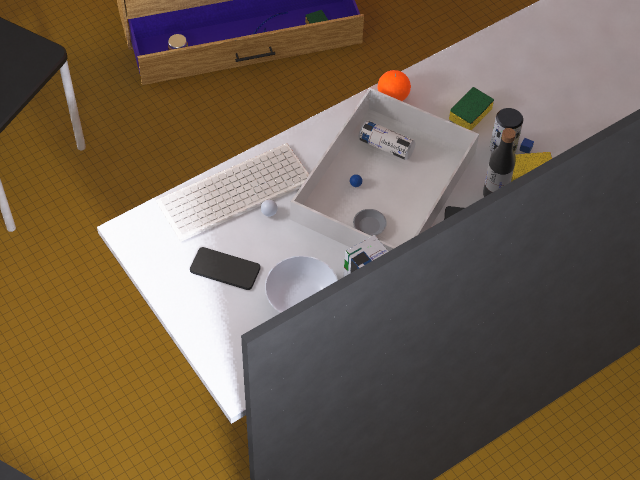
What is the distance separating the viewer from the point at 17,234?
3.969m

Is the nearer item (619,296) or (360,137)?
(360,137)

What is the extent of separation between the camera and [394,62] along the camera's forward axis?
4409 mm

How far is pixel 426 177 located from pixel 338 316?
0.780 metres

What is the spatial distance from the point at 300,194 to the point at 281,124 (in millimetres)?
1336

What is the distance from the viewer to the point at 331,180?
9.966 ft

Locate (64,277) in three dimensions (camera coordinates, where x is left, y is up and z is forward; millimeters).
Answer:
(793, -116, 3884)

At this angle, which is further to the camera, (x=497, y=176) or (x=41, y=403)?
(x=41, y=403)

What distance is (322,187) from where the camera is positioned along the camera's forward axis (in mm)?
3025

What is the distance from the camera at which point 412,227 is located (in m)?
2.965

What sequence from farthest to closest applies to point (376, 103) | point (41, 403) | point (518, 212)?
point (41, 403), point (376, 103), point (518, 212)

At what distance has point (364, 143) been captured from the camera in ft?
10.183

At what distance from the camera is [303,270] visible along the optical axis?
287.3 centimetres

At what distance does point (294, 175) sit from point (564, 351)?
0.926 metres

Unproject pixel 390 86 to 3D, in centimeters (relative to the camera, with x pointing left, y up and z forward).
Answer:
(-17.6, 38.3, 312.3)

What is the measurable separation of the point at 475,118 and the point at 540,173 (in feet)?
2.262

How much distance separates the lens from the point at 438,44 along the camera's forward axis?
446.1cm
